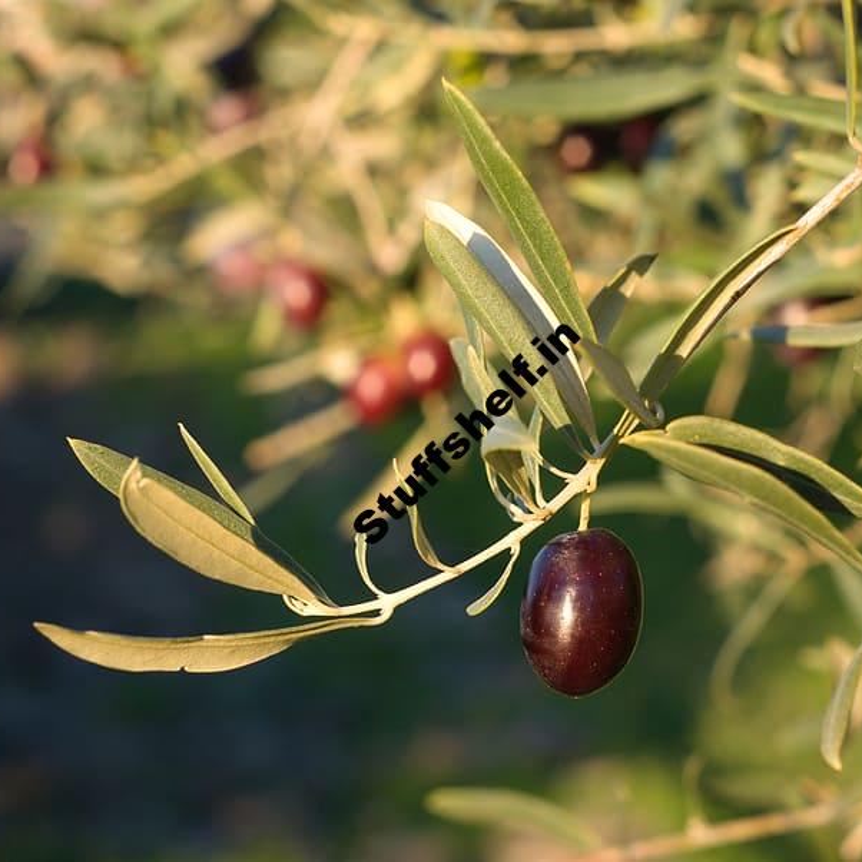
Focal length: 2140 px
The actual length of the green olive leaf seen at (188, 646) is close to 4.4 cm.
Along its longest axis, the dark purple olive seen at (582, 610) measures 2.2 cm.
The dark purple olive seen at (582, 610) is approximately 1.6 cm in width.
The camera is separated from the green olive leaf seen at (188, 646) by 28.0 cm.
